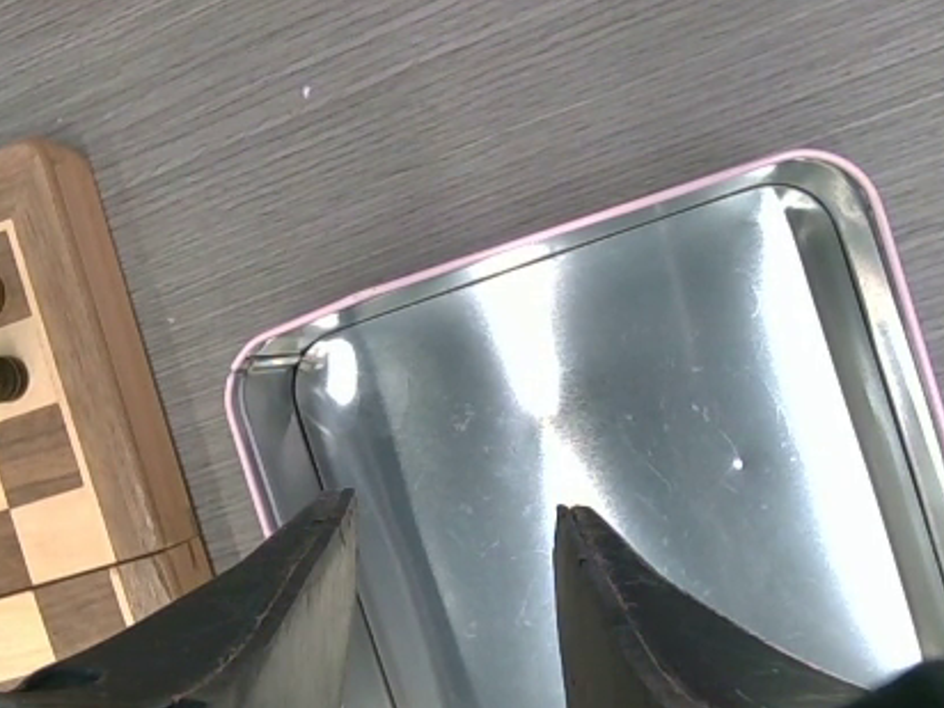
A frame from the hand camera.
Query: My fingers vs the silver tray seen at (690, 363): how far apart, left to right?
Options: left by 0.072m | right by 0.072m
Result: right by 0.072m
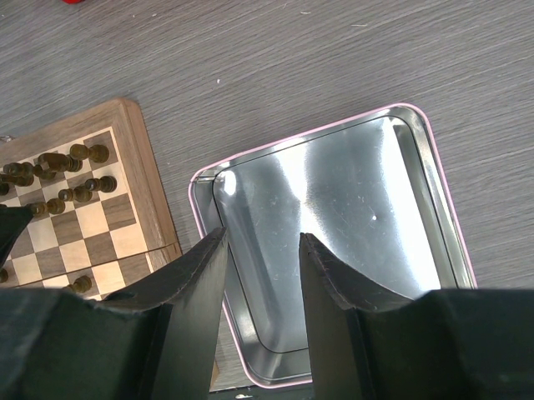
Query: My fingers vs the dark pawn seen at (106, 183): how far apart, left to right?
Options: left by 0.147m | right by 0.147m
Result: left by 0.147m
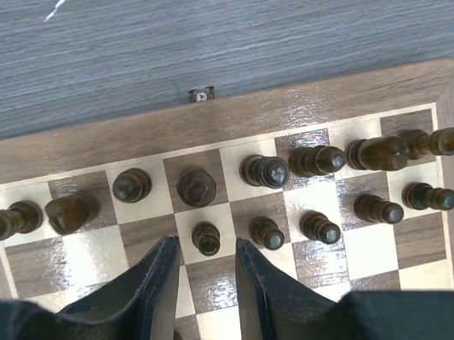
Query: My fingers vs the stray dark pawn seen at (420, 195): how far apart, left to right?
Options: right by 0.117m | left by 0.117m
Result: right by 0.117m
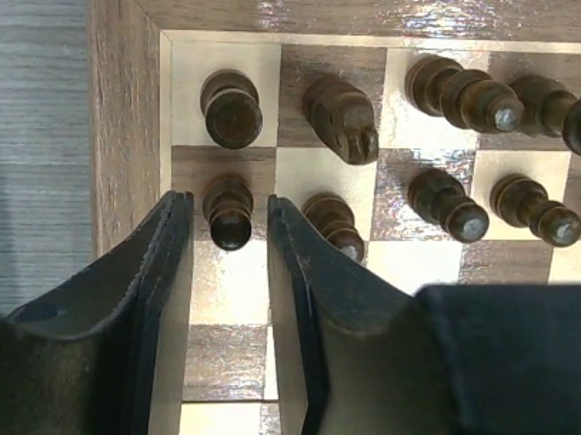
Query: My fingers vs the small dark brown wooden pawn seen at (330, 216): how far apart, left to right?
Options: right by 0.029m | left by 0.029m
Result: right by 0.029m
